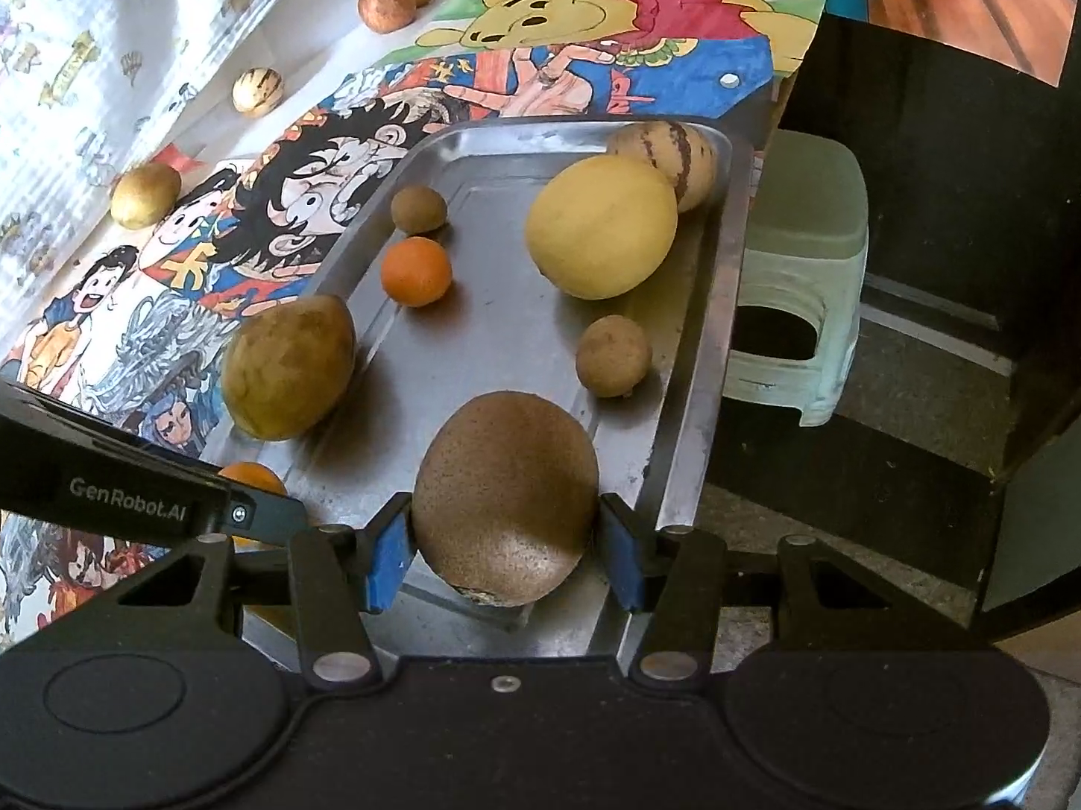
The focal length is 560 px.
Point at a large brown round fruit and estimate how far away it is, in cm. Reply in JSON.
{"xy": [506, 495], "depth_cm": 11.8}
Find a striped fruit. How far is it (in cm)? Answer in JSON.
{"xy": [672, 159], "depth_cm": 21.4}
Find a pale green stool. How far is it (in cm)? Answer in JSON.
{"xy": [795, 275], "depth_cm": 60.5}
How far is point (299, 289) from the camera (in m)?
0.297
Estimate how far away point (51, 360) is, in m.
0.342
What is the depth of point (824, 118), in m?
0.666
